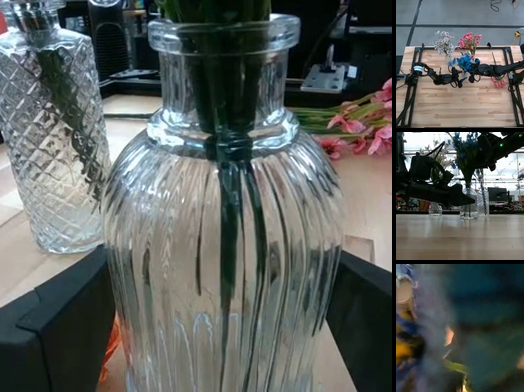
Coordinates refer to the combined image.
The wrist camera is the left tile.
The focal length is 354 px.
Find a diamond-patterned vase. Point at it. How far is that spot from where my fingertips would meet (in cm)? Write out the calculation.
Where the fingertips would meet: pixel (219, 260), depth ≈ 11.0 cm
Diamond-patterned vase: pixel (48, 142), depth ≈ 18.0 cm
Ahead = object depth - fingertip depth = 18.0 - 11.0 = 7.0 cm
Right of the fingertips ≈ -8.1 cm
Down from the fingertips ≈ -4.8 cm
Total distance = √(ahead² + right² + down²) = √(7.0² + (-8.1)² + (-4.8)²) = 11.7 cm
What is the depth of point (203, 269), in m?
0.077
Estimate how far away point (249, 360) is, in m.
0.088
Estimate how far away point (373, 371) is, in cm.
7.9
